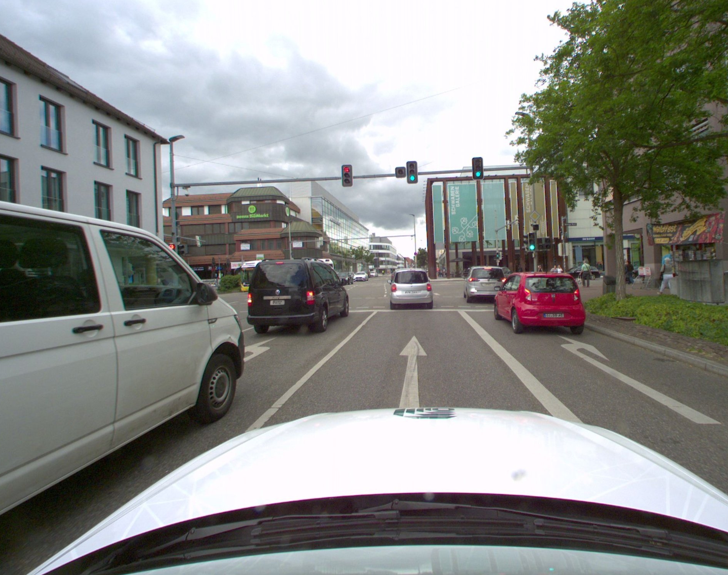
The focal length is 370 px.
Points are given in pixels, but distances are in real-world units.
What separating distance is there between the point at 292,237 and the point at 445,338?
5126cm

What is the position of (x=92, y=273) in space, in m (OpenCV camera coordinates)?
(-1.73, -0.10, 2.73)

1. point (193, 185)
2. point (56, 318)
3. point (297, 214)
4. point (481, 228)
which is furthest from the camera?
point (297, 214)

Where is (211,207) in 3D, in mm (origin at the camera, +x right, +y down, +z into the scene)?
(-25285, -13685, 67688)

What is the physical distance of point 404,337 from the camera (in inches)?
329

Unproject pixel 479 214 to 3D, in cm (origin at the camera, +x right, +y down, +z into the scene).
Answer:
(1496, -919, 4555)

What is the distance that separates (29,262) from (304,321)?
6.47 m

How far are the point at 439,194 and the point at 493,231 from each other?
8.42 metres

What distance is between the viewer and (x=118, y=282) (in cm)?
298

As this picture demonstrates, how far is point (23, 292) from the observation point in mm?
2860

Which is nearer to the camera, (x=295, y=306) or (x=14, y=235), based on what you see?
(x=14, y=235)

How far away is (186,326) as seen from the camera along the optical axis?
3633 mm

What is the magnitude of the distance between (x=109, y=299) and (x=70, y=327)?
1.20 ft

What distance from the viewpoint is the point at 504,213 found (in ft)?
148

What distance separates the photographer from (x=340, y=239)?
48.7 meters

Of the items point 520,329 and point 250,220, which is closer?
point 520,329

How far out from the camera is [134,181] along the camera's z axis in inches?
941

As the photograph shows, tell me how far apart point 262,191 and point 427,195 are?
28544mm

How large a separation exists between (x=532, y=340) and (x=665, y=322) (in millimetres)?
2717

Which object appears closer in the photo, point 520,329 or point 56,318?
point 56,318

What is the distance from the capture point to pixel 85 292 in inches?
112

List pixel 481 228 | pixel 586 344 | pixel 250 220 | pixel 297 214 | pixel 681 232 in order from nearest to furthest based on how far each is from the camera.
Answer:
pixel 586 344
pixel 681 232
pixel 481 228
pixel 250 220
pixel 297 214

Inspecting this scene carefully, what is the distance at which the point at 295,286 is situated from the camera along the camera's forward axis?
1130 centimetres
